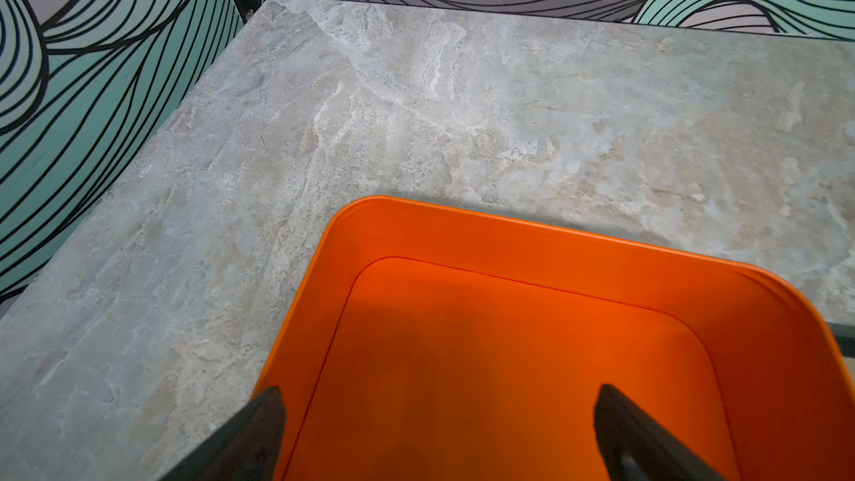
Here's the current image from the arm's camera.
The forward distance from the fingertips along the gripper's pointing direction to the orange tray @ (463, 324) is 2.4 inches.
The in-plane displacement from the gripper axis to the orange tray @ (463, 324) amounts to 0.5 inches right and 1.3 inches down.
